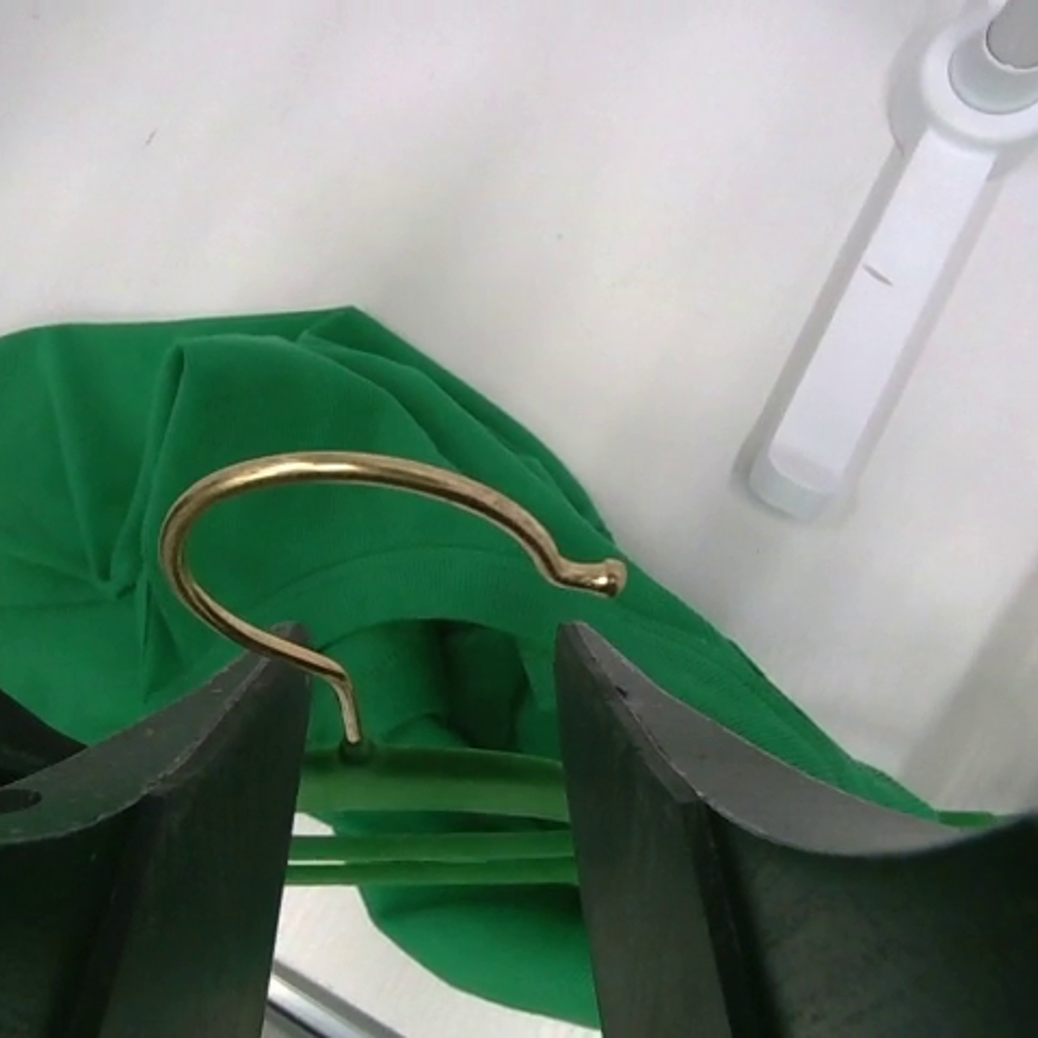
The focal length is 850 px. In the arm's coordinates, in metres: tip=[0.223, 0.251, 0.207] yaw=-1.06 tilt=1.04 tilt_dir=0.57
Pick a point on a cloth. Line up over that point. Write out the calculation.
Cloth: at (27, 455)
Spot straight below the gripper: (483, 654)
Offset right in the picture ≈ -0.188 m
Offset up in the picture ≈ 0.081 m
Picture right, in the arm's axes = (cos(yaw), sin(yaw)) = (cos(-1.06), sin(-1.06)) = (0.489, -0.872)
Picture up, in the arm's axes = (-sin(yaw), cos(yaw)) = (0.872, 0.489)
Move = offset right × picture right + offset up × picture up = -0.188 × (0.489, -0.872) + 0.081 × (0.872, 0.489) = (-0.021, 0.204) m
New position = tip + move = (0.223, 0.251) + (-0.021, 0.204) = (0.202, 0.455) m
Length of the move = √((-0.021)² + 0.204²) = 0.205 m
Lined up already (within 0.02 m)? 0.205 ≥ 0.02, so no
